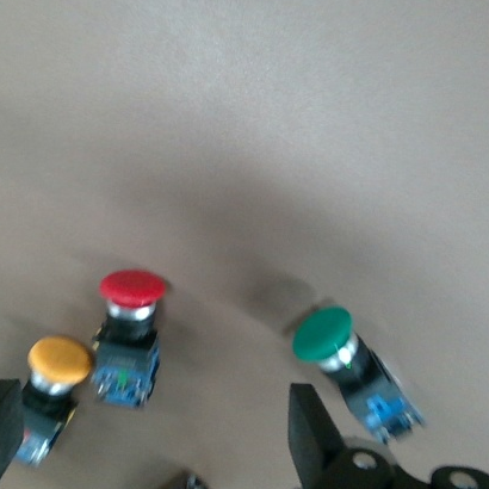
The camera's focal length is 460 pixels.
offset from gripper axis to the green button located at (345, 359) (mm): 98 to the right, 24 down
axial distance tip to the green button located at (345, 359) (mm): 89
